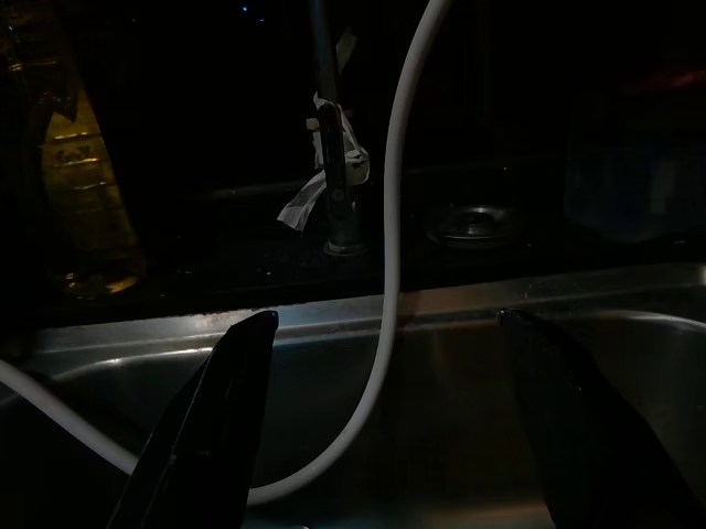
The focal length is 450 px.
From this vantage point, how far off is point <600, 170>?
0.325 meters
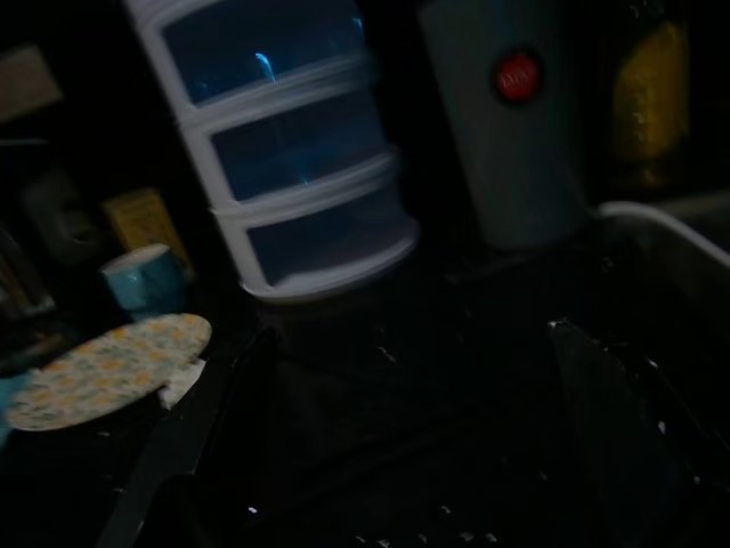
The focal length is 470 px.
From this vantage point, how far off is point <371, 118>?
0.566 meters
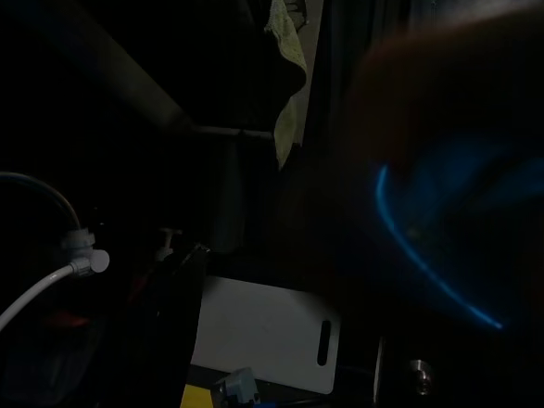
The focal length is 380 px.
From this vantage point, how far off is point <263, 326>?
0.763 meters
